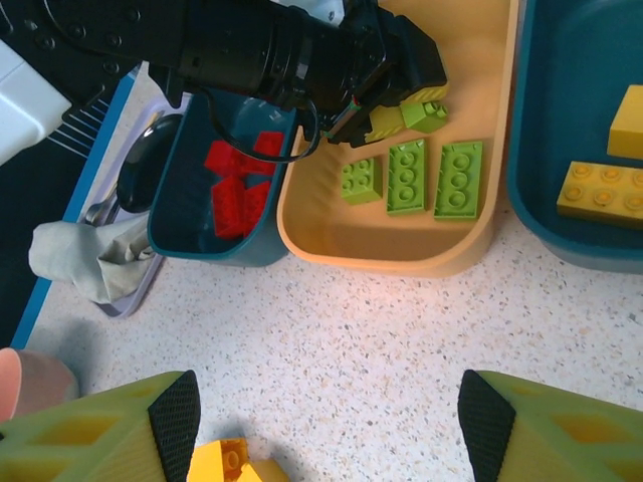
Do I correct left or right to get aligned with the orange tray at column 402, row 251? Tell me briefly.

Right, no doubt.

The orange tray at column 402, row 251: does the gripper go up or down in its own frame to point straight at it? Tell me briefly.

Move down.

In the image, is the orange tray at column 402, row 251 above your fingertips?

Yes.

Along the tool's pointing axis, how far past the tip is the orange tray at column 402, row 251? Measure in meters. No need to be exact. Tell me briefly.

Roughly 0.21 metres ahead of the tips.

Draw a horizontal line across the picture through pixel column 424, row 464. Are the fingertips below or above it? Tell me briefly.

The fingertips appear above pixel column 424, row 464 in the picture.

